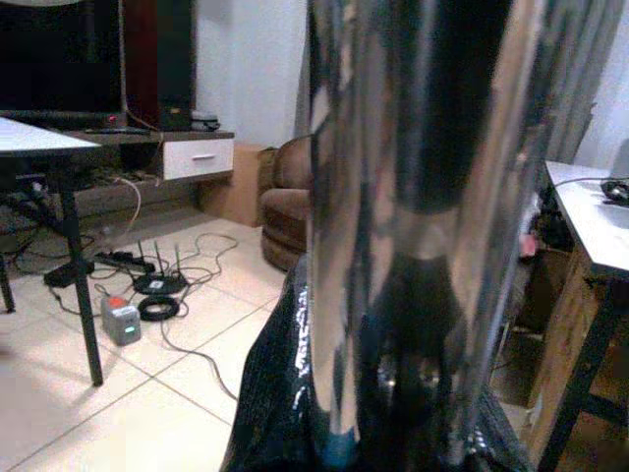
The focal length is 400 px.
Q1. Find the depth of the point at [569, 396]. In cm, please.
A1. 66.4 centimeters

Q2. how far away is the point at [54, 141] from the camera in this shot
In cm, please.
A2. 88.7 centimeters

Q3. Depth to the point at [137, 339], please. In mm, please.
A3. 1351 millimeters

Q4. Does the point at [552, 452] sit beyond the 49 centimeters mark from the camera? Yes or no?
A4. Yes

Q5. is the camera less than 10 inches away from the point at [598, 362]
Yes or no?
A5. No

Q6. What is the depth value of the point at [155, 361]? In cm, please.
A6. 126.2 centimeters

